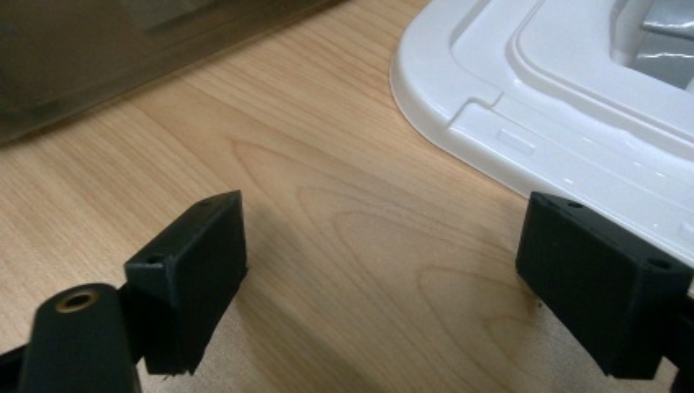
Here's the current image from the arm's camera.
Between the surface at (478, 266) and the surface at (193, 249), the greater distance from the camera belongs to the surface at (478, 266).
In this image, the depth of the surface at (514, 362) is roughly 3.5 inches.
The segment joining the lid near (563, 107) and the surface at (514, 362) has a length of 3.3 inches.
The estimated distance from the surface at (333, 77) to the surface at (478, 266) is 3.4 inches.
